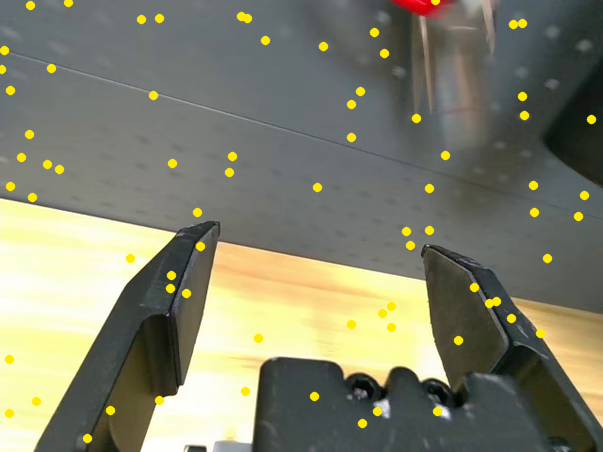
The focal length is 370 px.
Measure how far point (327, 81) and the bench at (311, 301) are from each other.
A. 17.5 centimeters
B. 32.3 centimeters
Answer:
A
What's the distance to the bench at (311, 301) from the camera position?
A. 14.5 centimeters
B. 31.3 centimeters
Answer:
B
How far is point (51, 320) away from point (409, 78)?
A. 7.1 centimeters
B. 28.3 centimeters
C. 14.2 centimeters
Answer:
B
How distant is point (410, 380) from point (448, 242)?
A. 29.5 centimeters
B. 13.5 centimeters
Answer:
A
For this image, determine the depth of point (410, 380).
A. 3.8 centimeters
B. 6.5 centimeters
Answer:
B
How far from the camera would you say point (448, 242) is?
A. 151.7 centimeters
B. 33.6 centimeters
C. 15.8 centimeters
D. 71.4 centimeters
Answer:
B
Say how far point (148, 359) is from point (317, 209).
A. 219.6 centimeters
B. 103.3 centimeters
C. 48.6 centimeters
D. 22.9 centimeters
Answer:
D
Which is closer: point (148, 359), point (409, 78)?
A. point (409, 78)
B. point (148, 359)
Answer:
B
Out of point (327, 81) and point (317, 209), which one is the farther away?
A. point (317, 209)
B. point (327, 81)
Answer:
A
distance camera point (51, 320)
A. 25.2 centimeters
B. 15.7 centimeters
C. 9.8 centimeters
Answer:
A
